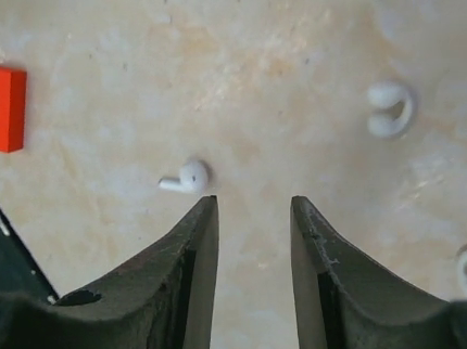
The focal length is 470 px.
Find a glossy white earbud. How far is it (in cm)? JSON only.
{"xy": [387, 92], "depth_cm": 23.1}
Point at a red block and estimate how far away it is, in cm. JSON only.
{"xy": [0, 81], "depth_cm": 27.4}
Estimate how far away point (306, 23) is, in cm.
23.9
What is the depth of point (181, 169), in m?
0.27
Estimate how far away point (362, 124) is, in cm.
24.2
